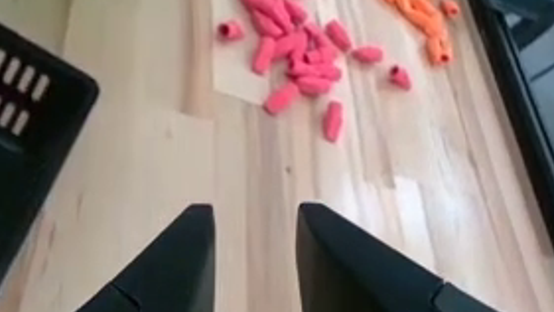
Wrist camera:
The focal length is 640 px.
front-most of point (x=513, y=91), point (x=36, y=245):
Point (x=36, y=245).
depth reading for point (x=519, y=68):
60.2cm.
depth offset point (x=464, y=113) relative to point (x=442, y=239):
9.8cm.
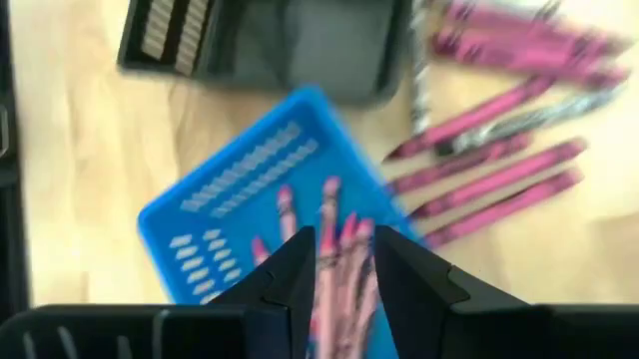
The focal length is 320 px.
front-most of point (x=361, y=166), point (x=459, y=120):
Point (x=361, y=166).
depth reading for point (x=365, y=61):
19.6cm.
depth offset point (x=200, y=28) relative to point (x=496, y=129):
5.0cm.
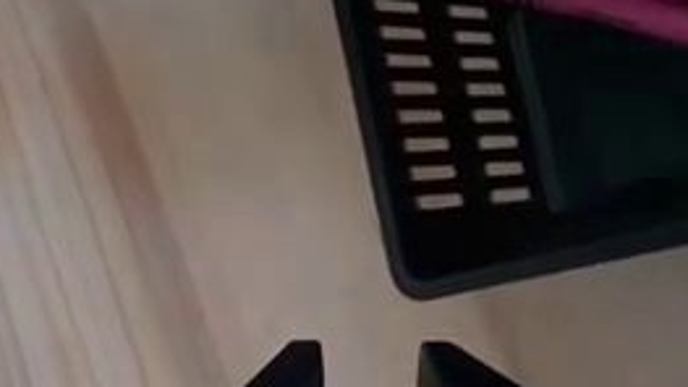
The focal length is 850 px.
front-most of point (x=53, y=268), point (x=686, y=147):
Point (x=686, y=147).
depth reading for point (x=48, y=278):
39.8cm.
depth offset point (x=380, y=58) relative to point (x=686, y=226):
5.0cm.
